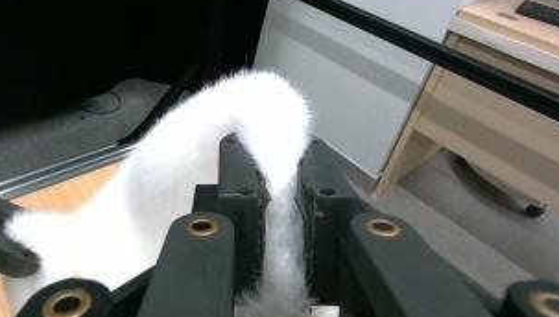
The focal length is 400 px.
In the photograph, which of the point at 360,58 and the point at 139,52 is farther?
the point at 139,52

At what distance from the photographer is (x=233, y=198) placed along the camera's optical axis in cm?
8.0

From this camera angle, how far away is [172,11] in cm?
152.8

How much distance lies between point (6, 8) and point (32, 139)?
0.514m

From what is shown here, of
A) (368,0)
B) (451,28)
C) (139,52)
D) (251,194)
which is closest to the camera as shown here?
(251,194)

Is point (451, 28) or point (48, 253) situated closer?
point (48, 253)

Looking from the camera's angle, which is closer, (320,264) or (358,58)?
(320,264)

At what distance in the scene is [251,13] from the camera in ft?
4.389

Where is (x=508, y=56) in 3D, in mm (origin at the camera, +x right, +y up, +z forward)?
(604, 274, 1119)

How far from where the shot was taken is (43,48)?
1.269 metres

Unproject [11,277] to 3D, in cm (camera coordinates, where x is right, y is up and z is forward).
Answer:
(-14.4, -6.5, 20.5)

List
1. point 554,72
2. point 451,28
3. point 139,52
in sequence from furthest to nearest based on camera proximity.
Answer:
point 139,52 > point 451,28 > point 554,72

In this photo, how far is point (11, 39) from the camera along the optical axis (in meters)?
1.171

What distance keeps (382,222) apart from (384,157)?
148.0 centimetres

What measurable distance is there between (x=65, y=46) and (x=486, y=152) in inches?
56.21

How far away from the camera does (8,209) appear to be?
20.6 cm

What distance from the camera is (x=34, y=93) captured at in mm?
1355

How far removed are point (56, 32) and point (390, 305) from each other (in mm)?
1497

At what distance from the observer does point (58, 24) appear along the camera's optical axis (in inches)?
49.16

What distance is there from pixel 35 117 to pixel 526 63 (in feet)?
5.261

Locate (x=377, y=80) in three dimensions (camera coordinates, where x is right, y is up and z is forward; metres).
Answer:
(0.331, 0.271, 1.407)

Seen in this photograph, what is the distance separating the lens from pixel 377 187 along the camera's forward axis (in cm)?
157.6

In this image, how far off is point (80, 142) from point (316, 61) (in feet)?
3.160
